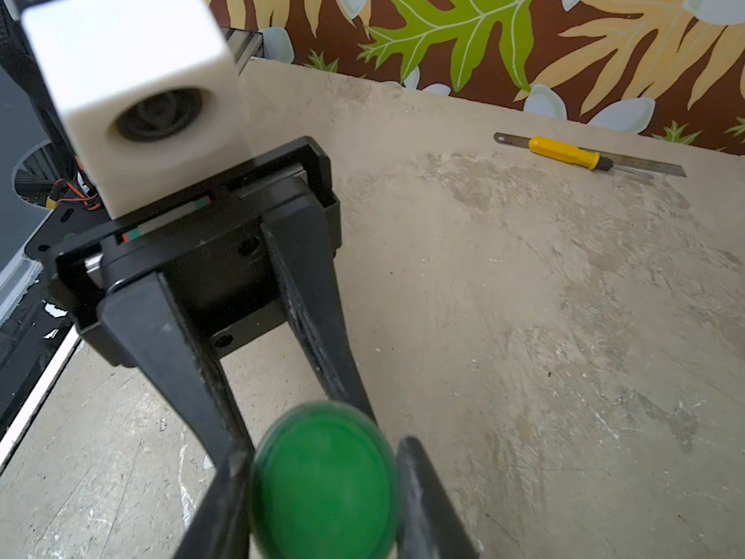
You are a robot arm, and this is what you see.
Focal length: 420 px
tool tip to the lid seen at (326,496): 8 millimeters
